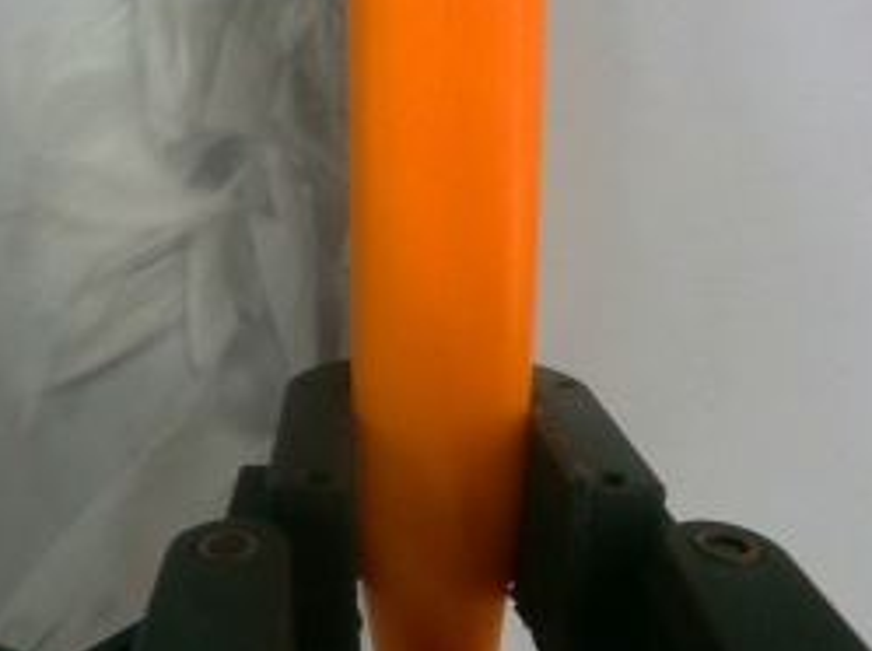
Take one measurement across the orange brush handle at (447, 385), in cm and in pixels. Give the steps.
Physical size: about 2.0 cm
Edges: (355, 385), (527, 385)
Size in pixels = 527 - 355 = 172 px
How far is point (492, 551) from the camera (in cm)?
9.2
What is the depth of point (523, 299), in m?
0.088
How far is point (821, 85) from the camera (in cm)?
17.3
